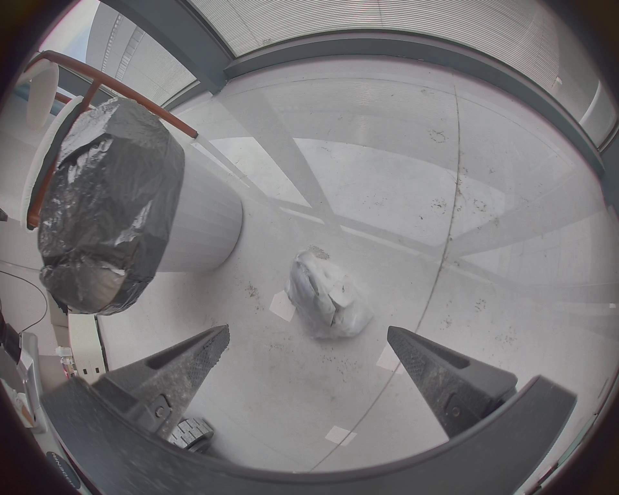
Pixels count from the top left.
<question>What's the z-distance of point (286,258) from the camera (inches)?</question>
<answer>9.8 in.</answer>
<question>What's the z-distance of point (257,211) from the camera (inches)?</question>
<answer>11.1 in.</answer>
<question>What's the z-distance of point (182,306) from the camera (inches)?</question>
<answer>12.8 in.</answer>
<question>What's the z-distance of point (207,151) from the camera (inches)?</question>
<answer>15.1 in.</answer>
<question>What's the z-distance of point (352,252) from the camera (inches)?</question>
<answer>8.5 in.</answer>
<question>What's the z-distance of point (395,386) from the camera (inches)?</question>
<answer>6.6 in.</answer>
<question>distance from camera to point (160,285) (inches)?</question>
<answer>Its depth is about 14.7 in.</answer>
